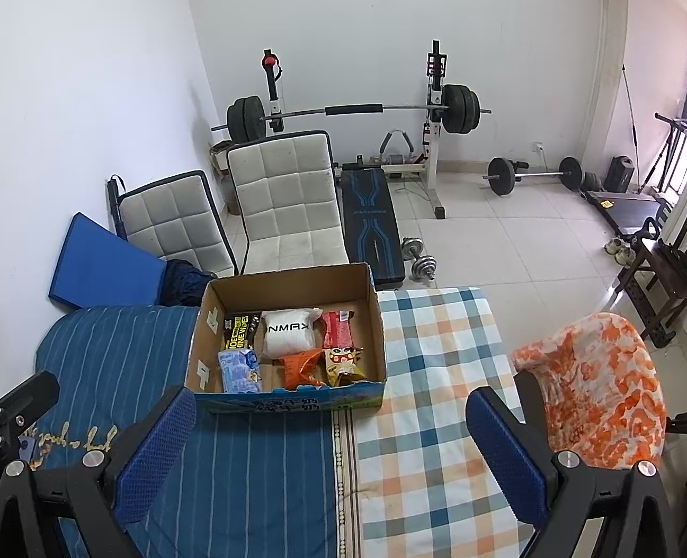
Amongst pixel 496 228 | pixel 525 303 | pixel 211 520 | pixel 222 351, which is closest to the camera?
pixel 211 520

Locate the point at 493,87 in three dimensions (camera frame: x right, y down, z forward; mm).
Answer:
(1077, -1375, 1859)

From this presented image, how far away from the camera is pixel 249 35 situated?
1.59 meters

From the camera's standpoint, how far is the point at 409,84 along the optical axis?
1886mm

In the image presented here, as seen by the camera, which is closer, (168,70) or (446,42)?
(168,70)

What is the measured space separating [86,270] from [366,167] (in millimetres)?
1761

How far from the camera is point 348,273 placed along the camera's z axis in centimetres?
64.6

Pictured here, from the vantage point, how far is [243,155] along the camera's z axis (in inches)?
43.92

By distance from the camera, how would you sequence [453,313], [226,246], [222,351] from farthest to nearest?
[226,246]
[453,313]
[222,351]

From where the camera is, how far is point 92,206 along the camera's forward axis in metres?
0.87

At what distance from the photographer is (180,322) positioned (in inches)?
27.54

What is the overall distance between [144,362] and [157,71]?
144.7cm

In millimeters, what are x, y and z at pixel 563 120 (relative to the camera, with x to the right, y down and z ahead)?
(1791, -1306, 1971)

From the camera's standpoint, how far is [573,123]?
197.0 cm

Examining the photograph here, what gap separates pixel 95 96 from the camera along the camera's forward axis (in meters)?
0.80

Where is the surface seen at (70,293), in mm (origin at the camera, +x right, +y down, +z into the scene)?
(-801, 30, 711)

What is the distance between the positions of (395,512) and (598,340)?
1.748 ft

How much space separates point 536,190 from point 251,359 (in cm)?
257.9

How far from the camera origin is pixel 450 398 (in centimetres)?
54.0

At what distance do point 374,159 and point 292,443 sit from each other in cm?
209.4

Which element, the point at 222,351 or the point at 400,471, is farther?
the point at 222,351

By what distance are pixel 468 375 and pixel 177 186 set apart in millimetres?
1065

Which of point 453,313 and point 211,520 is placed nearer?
point 211,520
